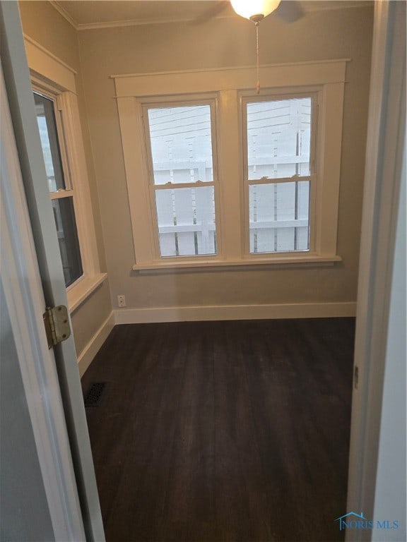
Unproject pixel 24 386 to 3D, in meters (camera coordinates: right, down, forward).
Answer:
(-0.39, 0.25, 0.74)

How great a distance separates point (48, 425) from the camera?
2.69 feet

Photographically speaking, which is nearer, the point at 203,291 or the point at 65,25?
the point at 65,25

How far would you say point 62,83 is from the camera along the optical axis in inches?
96.9

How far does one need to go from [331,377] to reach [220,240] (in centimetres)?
154

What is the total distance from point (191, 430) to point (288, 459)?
552mm

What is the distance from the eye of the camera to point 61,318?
84 cm

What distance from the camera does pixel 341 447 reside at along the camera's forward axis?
176 cm

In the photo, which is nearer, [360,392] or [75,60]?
[360,392]

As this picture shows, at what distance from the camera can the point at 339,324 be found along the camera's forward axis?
10.4 feet

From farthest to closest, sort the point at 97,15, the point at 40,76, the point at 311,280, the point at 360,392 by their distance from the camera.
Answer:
the point at 311,280
the point at 97,15
the point at 40,76
the point at 360,392

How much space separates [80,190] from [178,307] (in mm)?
1410

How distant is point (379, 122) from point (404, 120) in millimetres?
66

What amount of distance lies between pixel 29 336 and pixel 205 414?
5.11ft

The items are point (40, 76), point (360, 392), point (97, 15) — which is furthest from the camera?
point (97, 15)

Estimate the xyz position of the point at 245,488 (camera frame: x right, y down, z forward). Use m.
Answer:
(0.19, 1.01, 1.57)

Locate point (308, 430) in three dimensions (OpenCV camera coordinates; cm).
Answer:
(59, 89, 189)

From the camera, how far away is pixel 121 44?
280cm

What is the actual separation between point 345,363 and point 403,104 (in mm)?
2298

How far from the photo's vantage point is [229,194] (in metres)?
3.06

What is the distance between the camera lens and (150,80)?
2.84m

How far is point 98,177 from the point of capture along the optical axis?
309cm
